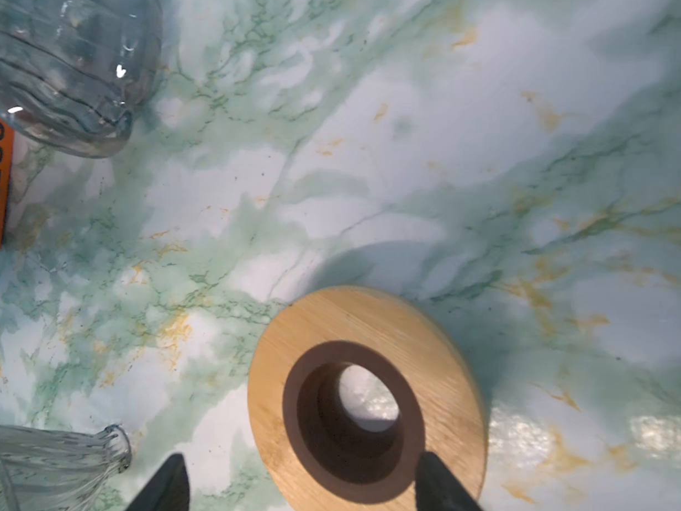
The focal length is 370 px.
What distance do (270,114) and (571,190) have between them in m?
0.131

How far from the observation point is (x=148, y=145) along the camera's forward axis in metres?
0.221

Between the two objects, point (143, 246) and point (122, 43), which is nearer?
point (122, 43)

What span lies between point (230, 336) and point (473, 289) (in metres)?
0.128

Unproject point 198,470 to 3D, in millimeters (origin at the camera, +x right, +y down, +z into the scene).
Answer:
(-89, 125, 219)

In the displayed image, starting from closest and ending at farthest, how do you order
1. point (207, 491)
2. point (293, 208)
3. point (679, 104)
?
point (679, 104)
point (293, 208)
point (207, 491)

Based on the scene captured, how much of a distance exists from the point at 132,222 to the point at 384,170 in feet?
0.556

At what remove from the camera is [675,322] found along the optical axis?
12.9 cm

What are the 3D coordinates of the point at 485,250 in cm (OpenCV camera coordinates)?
(5.5, -0.2, 15.0)

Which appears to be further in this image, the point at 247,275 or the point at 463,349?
the point at 247,275

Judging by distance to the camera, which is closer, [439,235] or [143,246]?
[439,235]

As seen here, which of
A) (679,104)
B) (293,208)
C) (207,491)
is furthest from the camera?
(207,491)

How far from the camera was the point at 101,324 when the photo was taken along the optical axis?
9.84 inches

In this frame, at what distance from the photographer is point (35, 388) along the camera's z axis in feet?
0.963

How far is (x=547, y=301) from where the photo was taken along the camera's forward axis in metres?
0.143

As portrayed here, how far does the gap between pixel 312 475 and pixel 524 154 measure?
0.146m

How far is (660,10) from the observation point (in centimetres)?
12.7

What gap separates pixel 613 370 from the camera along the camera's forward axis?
0.446ft

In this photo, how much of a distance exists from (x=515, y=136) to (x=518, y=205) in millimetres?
24

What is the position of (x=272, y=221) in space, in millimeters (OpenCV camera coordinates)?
(-35, -16, 187)

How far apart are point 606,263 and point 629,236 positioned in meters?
0.010

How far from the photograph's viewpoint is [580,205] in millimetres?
137

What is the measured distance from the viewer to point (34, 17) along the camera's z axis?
0.153 meters
